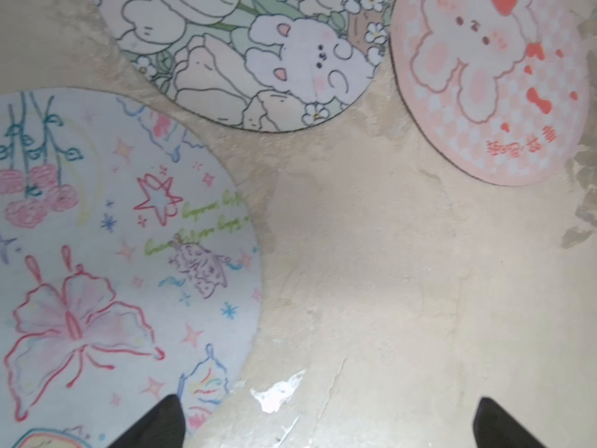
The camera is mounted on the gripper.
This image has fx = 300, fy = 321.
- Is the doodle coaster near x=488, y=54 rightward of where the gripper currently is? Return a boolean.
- true
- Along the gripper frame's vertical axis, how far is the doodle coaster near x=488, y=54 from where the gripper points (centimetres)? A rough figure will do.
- up: 11cm
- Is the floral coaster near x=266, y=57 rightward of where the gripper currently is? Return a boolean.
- false
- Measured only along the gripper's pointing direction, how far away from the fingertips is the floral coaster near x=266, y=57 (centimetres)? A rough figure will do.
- approximately 14cm
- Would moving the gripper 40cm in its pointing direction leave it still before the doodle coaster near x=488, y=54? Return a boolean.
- false
